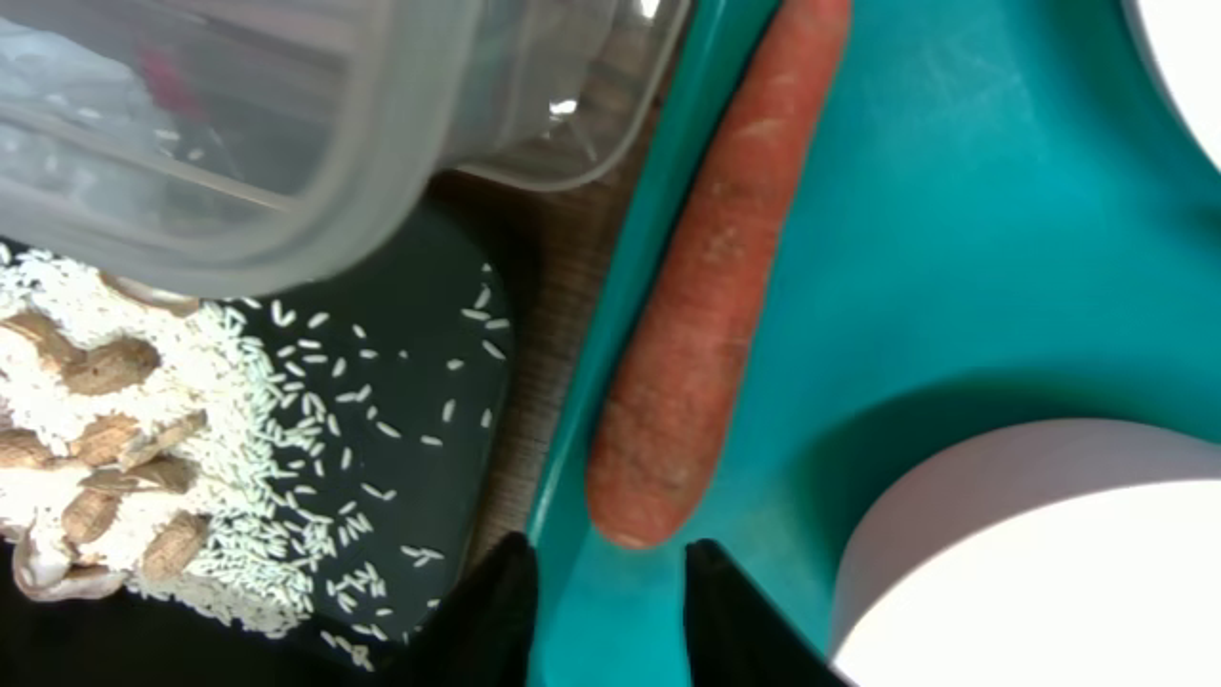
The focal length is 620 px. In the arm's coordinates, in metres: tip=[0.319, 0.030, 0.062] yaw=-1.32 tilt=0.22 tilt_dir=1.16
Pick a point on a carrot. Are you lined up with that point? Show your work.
Carrot: at (668, 409)
Spot straight below the gripper: (640, 448)
Gap right in the picture ≈ 0.005 m
Gap up in the picture ≈ 0.009 m
Picture right, in the arm's axes = (cos(yaw), sin(yaw)) = (cos(-1.32), sin(-1.32)) = (0.248, -0.969)
Picture up, in the arm's axes = (-sin(yaw), cos(yaw)) = (0.969, 0.248)
Move = gap right * picture right + gap up * picture up = 0.005 * (0.248, -0.969) + 0.009 * (0.969, 0.248) = (0.010, -0.003) m
New position = tip + move = (0.319, 0.030) + (0.010, -0.003) = (0.329, 0.027) m
Length of the move = sqrt(0.010^2 + (-0.003)^2) = 0.010 m
Lined up (within 0.02 m)? 0.010 < 0.02, so yes
